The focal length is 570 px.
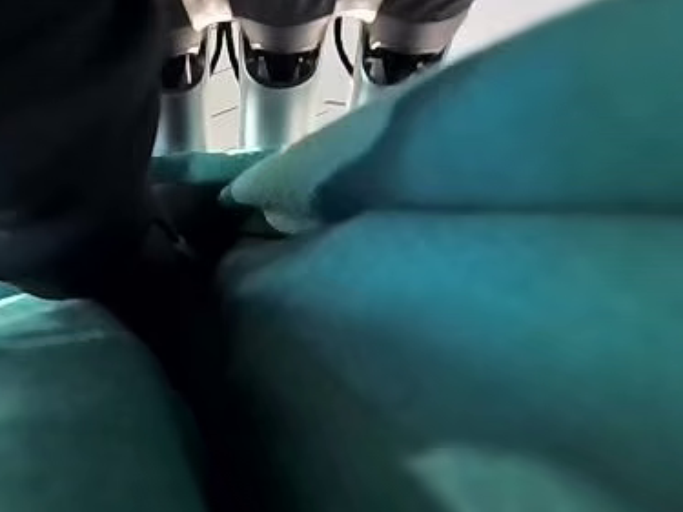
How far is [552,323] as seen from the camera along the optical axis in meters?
0.059

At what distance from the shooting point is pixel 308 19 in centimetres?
11.1

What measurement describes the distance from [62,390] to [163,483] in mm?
16

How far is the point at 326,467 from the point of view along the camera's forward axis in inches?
2.48

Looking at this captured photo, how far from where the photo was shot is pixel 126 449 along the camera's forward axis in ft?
0.195

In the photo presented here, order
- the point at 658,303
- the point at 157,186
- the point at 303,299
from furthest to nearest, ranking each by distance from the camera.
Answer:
the point at 157,186
the point at 303,299
the point at 658,303

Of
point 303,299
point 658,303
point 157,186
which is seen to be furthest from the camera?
point 157,186

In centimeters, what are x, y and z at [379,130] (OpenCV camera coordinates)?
(0.4, -1.6, 7.7)

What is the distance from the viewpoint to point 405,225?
7.1 centimetres

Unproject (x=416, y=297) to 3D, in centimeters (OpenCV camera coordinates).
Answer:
(0.8, 0.5, 6.9)

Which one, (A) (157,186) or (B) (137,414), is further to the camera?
(A) (157,186)

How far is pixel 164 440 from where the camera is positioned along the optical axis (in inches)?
2.51

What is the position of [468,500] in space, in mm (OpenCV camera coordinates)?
(12, 23, 55)

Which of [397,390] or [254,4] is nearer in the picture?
[397,390]

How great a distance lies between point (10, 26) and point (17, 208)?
0.076 ft

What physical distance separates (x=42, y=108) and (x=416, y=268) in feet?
0.147

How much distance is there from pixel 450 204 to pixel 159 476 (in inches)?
1.75

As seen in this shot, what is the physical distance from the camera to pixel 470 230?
66 mm

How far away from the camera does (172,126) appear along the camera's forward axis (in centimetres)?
13.3

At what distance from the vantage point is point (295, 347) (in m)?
0.073

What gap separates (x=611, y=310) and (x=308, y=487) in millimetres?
35

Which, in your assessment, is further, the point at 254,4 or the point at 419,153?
the point at 254,4
